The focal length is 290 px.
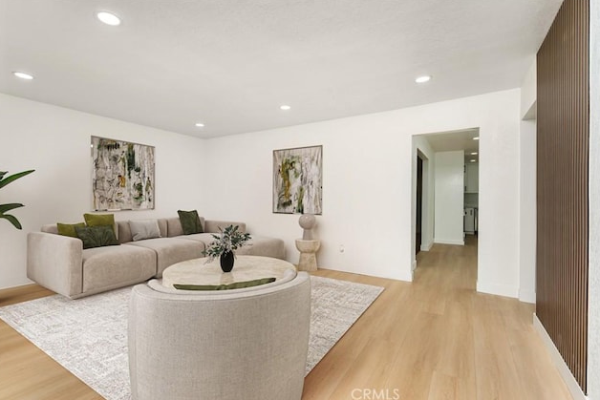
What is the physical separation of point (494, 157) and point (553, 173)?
5.03 ft

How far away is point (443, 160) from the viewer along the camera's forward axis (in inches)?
297

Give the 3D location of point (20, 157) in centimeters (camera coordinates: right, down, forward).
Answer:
(-362, -56, 369)

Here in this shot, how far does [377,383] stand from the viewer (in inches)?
73.1

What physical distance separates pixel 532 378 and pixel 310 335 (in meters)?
1.55

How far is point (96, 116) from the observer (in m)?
4.44

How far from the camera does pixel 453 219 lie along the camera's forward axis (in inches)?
290

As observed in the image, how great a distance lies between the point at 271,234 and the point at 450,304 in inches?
125

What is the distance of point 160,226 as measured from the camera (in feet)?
16.5

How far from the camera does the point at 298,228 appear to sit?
16.9 feet

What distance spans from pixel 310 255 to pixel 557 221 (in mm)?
3216

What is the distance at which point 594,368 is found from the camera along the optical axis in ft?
4.89

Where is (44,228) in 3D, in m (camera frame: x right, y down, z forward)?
(-3.30, 0.37, 3.68)

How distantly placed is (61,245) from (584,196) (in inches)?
180

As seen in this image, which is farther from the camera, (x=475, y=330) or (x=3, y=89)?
(x=3, y=89)

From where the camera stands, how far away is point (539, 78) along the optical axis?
2514mm

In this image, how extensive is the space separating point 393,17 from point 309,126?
9.86 feet

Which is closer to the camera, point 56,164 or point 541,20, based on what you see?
point 541,20

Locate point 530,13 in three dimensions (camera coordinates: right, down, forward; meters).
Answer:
(1.61, -1.30, 2.00)

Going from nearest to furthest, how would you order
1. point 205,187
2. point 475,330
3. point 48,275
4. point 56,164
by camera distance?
point 475,330 → point 48,275 → point 56,164 → point 205,187

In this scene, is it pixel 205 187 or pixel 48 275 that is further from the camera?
pixel 205 187

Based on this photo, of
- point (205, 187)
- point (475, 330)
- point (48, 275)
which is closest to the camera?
point (475, 330)

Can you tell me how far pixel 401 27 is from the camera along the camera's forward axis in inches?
84.9
